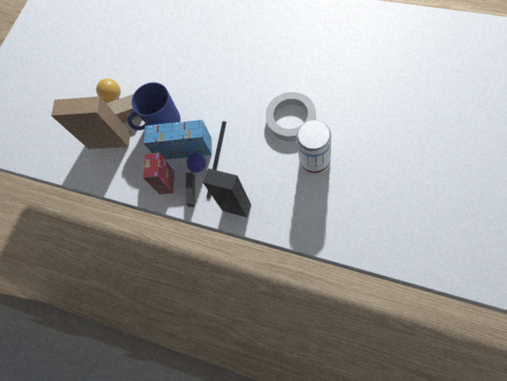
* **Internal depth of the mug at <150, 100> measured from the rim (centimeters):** 9.2
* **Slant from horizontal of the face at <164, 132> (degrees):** 0
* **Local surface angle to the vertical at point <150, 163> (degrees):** 90
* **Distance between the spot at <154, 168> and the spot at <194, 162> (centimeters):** 9.2
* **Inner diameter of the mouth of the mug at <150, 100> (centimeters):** 8.0
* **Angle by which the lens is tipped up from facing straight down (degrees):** 23
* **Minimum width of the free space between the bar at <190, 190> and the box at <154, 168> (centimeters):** 3.4
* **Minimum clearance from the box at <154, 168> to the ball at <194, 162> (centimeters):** 3.5
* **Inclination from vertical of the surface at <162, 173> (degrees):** 0
